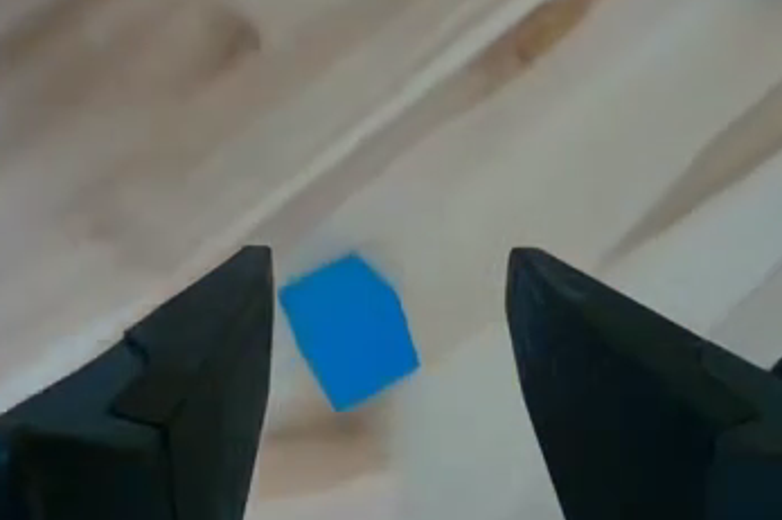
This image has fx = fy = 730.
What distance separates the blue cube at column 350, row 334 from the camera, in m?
0.240
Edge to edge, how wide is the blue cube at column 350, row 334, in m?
0.037
